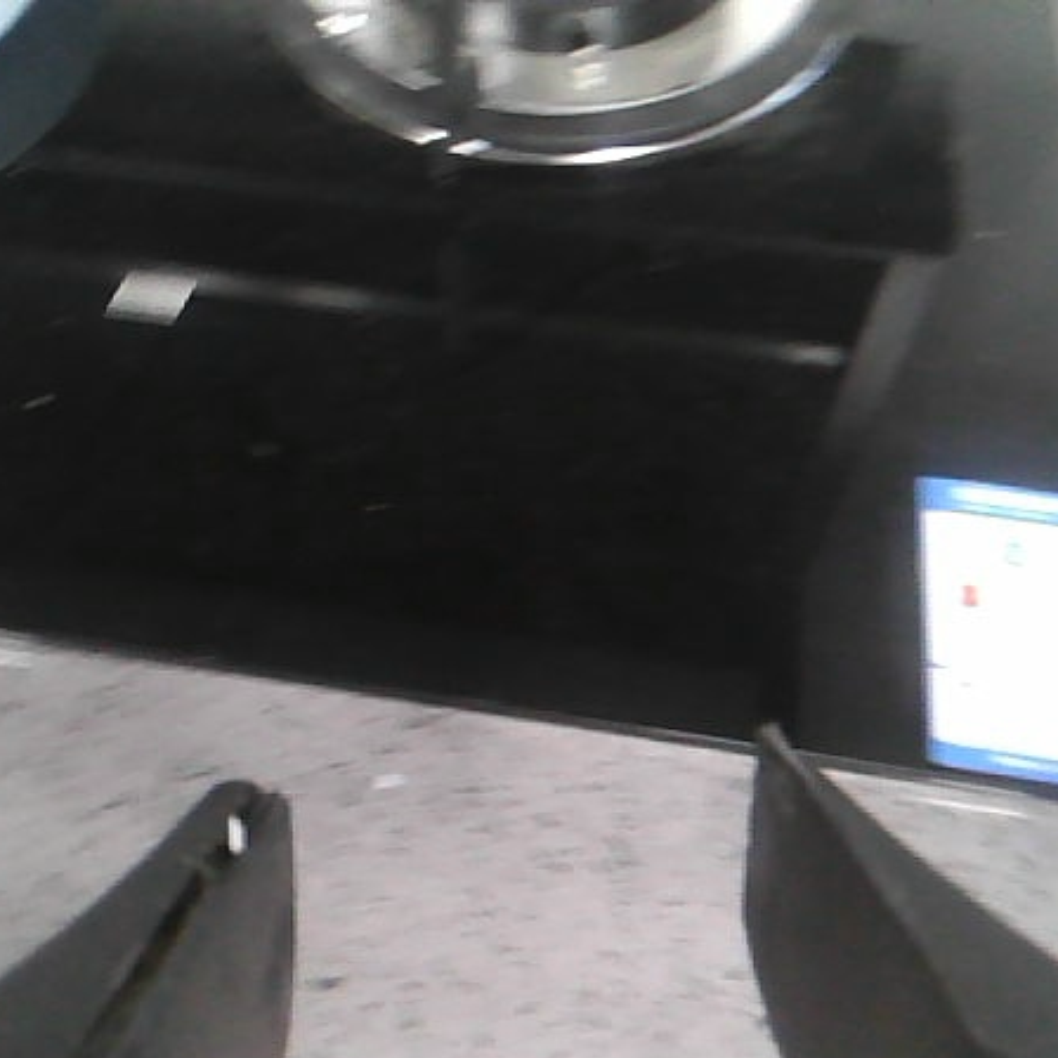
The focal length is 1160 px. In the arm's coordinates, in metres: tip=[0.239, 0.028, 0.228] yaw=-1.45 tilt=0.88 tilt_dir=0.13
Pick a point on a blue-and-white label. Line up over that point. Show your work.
Blue-and-white label: at (1047, 624)
Spot straight below the gripper: (526, 1023)
Error right in the picture ≈ 0.110 m
Error up in the picture ≈ 0.075 m
Picture right, in the arm's axes = (cos(yaw), sin(yaw)) = (cos(-1.45), sin(-1.45)) = (0.121, -0.993)
Picture up, in the arm's axes = (-sin(yaw), cos(yaw)) = (0.993, 0.121)
Move = error right × picture right + error up × picture up = 0.110 × (0.121, -0.993) + 0.075 × (0.993, 0.121) = (0.088, -0.100) m
Goal = tip + move = (0.239, 0.028) + (0.088, -0.100) = (0.327, -0.072) m
Distance to move = √(0.088² + (-0.100)²) = 0.133 m
Lined up before moving (within 0.02 m)? 0.133 ≥ 0.02, so no
